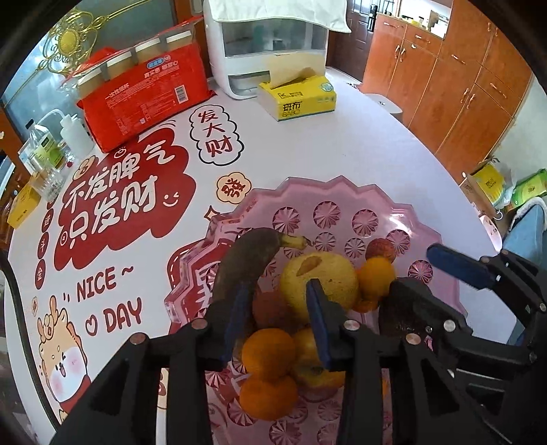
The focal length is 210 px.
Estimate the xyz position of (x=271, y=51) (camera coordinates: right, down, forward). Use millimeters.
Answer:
(-2, -356, 302)

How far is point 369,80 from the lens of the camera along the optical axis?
1.478 metres

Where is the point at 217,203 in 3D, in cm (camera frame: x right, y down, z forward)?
(-7.2, -3.8, 27.0)

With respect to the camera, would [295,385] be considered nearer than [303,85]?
Yes

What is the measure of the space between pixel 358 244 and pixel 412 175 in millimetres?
209

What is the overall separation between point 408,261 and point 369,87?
7.014 ft

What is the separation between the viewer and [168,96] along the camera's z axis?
1.098ft

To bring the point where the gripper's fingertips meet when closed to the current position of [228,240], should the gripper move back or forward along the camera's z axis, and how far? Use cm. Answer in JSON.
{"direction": "forward", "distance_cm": 5.0}

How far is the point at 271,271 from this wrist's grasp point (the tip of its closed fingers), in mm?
77

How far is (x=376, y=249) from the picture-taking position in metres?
0.186

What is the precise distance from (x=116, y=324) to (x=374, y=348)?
0.910 feet

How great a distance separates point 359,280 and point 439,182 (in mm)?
304

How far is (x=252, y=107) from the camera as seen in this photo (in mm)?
383

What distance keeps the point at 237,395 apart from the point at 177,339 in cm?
15.7

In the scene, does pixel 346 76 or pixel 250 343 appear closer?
pixel 250 343

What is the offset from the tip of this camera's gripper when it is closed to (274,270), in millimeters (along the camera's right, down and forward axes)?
(2, 4, 78)

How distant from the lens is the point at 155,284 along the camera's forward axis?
0.219 m

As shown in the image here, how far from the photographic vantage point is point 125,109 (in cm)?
29.1

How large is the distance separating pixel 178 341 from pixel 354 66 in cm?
309.6

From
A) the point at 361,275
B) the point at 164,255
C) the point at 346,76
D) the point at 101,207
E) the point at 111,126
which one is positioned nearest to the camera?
the point at 361,275

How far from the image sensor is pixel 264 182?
0.286 meters

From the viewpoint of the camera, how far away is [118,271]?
0.224 metres

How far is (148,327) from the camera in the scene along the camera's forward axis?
195 mm

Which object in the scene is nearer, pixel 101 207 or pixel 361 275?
pixel 361 275

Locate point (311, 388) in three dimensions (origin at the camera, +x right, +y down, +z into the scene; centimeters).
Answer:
(3.2, 12.5, 13.3)

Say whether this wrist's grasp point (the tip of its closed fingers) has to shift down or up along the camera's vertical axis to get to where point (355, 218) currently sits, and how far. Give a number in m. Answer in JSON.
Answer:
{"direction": "up", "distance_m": 0.049}

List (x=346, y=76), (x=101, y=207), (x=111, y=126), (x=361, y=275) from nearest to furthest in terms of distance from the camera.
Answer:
(x=361, y=275) → (x=101, y=207) → (x=111, y=126) → (x=346, y=76)
